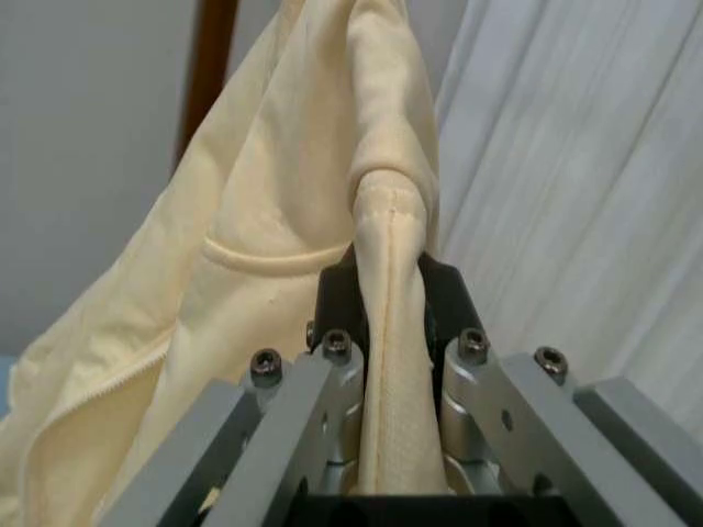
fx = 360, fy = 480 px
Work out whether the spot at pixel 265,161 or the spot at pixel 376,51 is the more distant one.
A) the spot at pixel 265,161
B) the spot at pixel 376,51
A)
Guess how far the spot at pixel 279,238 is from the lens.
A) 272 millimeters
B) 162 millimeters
B)
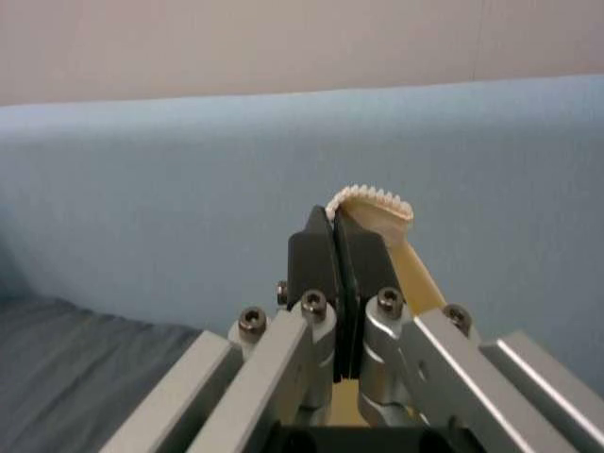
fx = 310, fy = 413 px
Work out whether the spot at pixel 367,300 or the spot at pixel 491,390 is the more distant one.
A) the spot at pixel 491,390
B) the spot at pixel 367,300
B)
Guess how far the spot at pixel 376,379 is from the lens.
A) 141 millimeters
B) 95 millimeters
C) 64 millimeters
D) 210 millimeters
B)
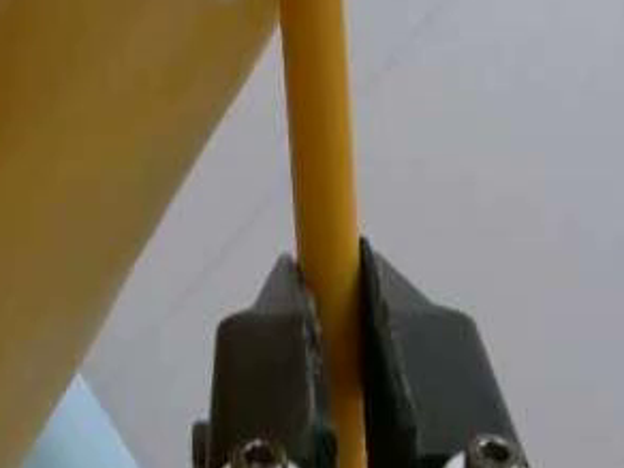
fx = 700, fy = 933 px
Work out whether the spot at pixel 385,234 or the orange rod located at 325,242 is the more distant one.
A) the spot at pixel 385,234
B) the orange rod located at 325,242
A)
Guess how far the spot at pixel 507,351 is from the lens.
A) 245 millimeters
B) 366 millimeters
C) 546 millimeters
C)
